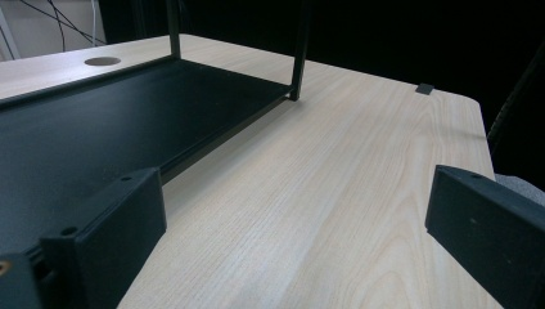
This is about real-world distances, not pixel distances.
Measured point to point, pixel [4, 211] and pixel [214, 189] are 12.9cm apart.
Pixel [298, 247] and pixel [197, 191] differ in depth, and the closer of them is pixel [298, 247].
Along the camera's viewing axis, pixel [108, 66] is 42.8cm out.
Measured from the camera, the closer of pixel [321, 146] and pixel [4, 211] is pixel [4, 211].
